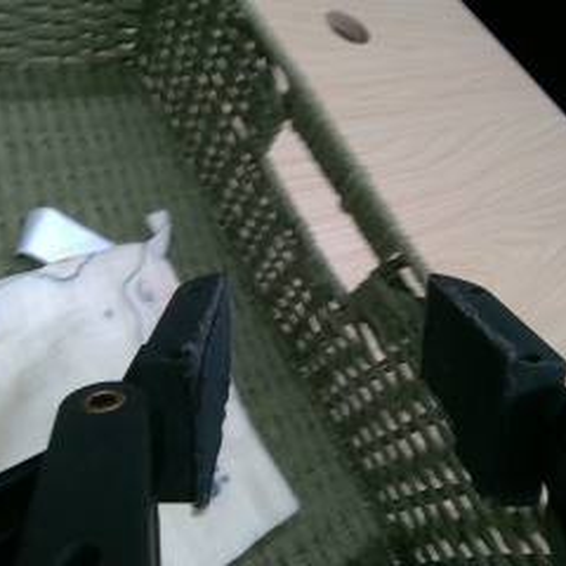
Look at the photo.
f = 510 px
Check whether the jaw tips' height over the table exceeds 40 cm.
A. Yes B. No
B
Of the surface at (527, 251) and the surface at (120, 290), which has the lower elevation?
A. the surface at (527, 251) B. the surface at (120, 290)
A
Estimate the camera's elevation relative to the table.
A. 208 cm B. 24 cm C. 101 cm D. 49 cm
B
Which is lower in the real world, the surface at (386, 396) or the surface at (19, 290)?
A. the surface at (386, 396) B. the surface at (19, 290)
B
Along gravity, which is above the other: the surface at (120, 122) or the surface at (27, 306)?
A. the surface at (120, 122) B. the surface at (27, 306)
B
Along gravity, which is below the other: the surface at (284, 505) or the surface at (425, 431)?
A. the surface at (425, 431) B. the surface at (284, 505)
B
